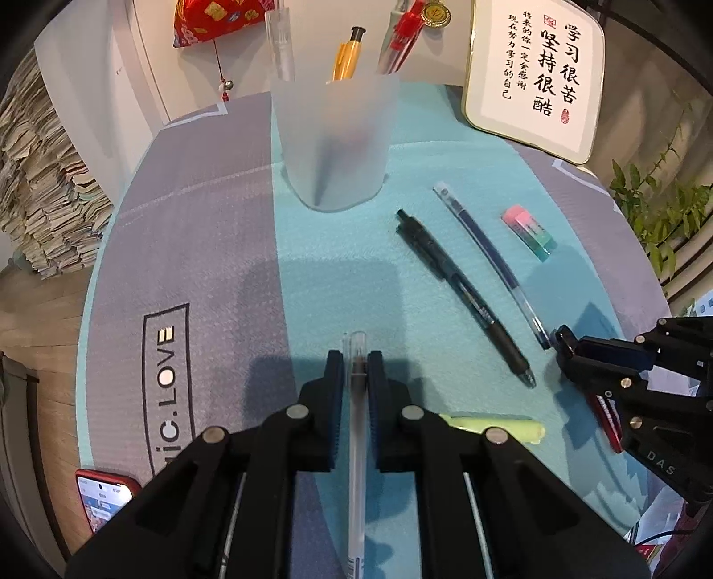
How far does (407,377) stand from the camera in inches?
5.27

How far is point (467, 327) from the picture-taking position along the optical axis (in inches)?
5.78

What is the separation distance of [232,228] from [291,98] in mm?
100

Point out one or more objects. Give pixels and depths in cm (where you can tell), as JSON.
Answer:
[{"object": "teal-and-grey worktop", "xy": [214, 231], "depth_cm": 17.2}, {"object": "clear-barrelled pen", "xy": [357, 427]}]

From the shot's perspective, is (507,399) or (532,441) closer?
(532,441)

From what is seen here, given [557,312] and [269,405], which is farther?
[557,312]

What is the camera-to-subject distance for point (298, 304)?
15.0 centimetres

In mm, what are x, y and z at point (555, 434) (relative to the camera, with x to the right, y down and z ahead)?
(118, 87, 115)

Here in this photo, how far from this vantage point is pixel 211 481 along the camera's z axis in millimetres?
46

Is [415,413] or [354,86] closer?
[415,413]

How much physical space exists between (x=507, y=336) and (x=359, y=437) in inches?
3.84

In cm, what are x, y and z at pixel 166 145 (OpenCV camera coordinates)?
(-22.8, -17.3, 23.1)

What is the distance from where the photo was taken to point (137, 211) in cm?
18.3

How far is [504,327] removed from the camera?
0.14 m

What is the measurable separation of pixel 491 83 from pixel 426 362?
11.66 inches

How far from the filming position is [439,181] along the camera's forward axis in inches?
7.91

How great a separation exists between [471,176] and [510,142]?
4.32 inches

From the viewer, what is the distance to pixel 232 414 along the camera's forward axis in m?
0.12
